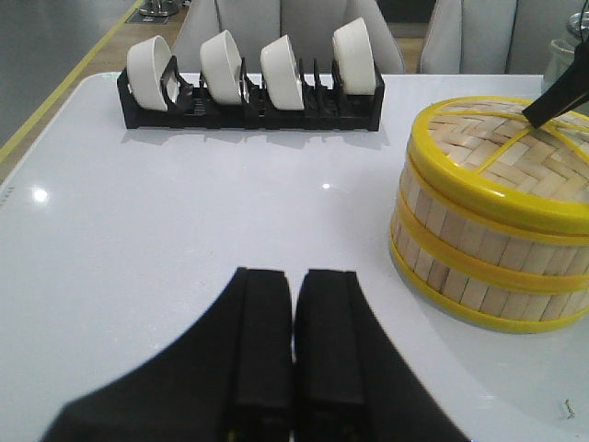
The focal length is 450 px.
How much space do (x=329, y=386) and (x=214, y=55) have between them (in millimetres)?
667

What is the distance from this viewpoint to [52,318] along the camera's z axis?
432 mm

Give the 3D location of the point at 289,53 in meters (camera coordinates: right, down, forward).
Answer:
(-0.009, -0.218, 0.675)

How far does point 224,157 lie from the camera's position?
658 mm

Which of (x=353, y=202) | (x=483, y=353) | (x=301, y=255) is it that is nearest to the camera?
(x=483, y=353)

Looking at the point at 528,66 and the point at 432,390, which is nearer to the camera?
the point at 432,390

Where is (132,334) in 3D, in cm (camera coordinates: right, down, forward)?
(-15.1, 12.4, 42.0)

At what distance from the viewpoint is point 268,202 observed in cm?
57.9

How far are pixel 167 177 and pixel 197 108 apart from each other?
173 millimetres

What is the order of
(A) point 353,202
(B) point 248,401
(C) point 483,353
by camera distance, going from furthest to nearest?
(A) point 353,202 → (C) point 483,353 → (B) point 248,401

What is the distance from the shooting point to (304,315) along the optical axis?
0.10 metres

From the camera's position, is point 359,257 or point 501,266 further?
point 359,257

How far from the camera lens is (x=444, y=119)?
0.46 m

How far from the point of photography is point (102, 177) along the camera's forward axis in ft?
2.01

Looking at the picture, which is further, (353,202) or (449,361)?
(353,202)

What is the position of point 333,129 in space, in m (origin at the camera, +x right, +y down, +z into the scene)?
(0.062, -0.115, 0.728)

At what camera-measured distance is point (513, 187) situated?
0.37m

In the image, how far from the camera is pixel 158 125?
71.4 centimetres

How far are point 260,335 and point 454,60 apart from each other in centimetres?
104.3

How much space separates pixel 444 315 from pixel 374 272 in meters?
0.08

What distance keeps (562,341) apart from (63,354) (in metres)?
0.46

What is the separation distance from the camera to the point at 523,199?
0.35m

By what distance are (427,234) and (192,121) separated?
43.6cm
